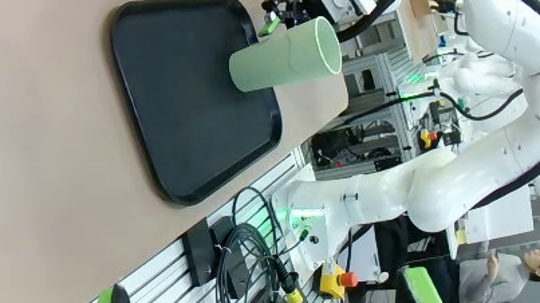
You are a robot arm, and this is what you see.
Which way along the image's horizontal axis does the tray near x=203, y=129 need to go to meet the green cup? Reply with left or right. Right
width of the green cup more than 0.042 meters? Yes
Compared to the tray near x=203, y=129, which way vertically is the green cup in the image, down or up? Up
